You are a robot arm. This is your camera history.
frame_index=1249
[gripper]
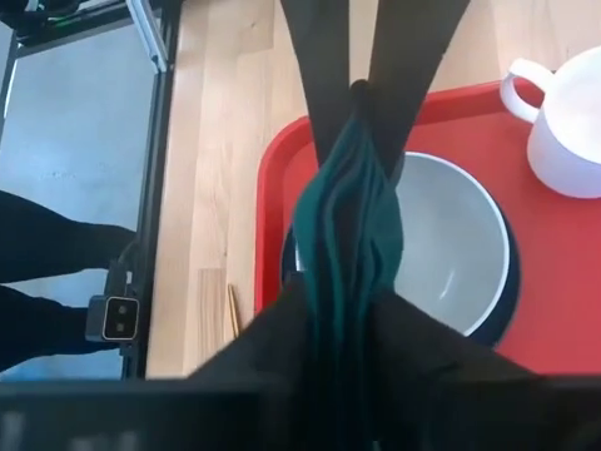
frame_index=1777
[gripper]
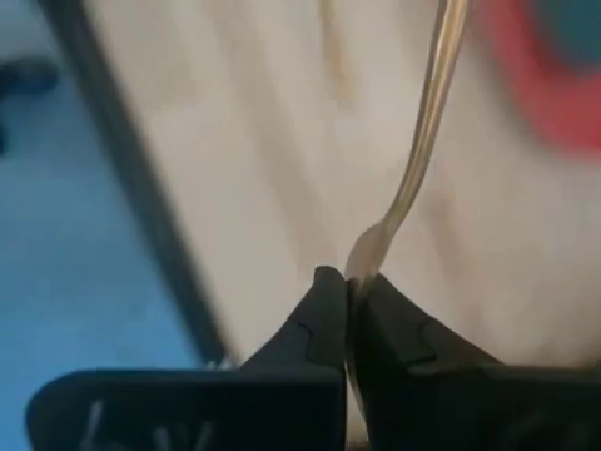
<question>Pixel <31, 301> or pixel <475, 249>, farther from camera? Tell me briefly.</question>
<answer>Pixel <31, 301> is deeper.</answer>
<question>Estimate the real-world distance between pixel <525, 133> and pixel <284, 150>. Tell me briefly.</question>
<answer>Straight line: 17.5 cm.</answer>
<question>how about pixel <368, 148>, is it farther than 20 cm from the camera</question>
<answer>yes</answer>
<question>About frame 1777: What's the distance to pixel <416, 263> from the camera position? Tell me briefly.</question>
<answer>It's 31.1 cm away.</answer>
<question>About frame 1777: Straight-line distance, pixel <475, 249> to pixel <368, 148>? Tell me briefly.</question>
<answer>approx 11.4 cm</answer>
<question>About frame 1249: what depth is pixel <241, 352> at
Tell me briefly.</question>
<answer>Its depth is about 6.4 cm.</answer>
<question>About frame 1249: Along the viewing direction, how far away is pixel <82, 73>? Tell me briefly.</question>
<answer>Pixel <82, 73> sits about 177.1 cm away.</answer>
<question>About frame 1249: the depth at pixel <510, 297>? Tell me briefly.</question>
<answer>30.6 cm from the camera.</answer>
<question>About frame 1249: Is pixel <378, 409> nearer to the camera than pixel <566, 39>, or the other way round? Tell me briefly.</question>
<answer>Pixel <378, 409>, by the look of it.</answer>
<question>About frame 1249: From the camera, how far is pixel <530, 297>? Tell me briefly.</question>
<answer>Roughly 32.9 cm from the viewpoint.</answer>
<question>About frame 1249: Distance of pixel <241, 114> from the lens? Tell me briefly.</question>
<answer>It's 47.3 cm away.</answer>
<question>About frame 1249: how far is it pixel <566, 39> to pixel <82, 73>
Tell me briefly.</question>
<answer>I get 192.0 cm.</answer>
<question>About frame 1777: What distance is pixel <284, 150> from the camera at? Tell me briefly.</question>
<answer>It's about 28.6 cm away.</answer>
